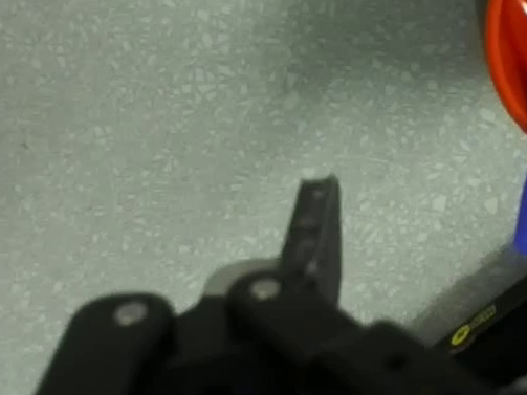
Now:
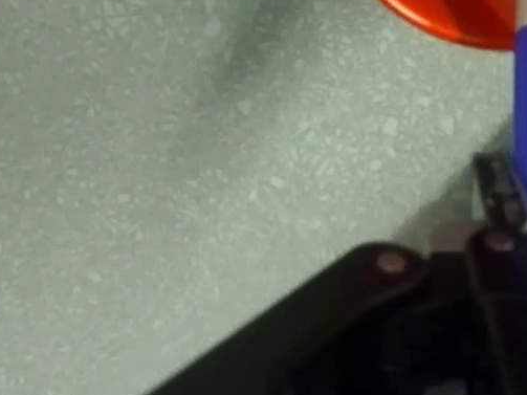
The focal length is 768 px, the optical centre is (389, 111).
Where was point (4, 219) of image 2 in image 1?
[68, 259]
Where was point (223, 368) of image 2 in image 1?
on the gripper
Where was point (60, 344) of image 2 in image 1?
hidden
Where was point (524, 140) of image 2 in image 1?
moved
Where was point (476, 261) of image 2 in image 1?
on the gripper
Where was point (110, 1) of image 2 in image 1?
[202, 69]
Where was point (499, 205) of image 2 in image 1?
on the gripper
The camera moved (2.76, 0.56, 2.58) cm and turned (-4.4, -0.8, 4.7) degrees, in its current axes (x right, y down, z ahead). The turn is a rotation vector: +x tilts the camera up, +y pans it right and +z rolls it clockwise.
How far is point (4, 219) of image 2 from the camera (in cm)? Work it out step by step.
In image 1: (68, 259)
Lens distortion: small
Without the rotation = (68, 259) rotated by (4.4, 0.8, -4.7) degrees = (95, 223)
Disparity in x = 95 − 4 = 91 px
Pixels from centre = 95 − 389 = -294 px
Depth = (focal length × move right − pixels from centre × move ahead) / disparity = (768 × 2.76 − (-294) × 2.58) / 91 = (2119.68 − (-758.52)) / 91 = 2878.2 / 91 = 31.6 cm
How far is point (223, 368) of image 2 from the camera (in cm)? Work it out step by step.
In image 1: it moves with the camera, so can't triangulate
Estimated depth ≈ 9.7 cm
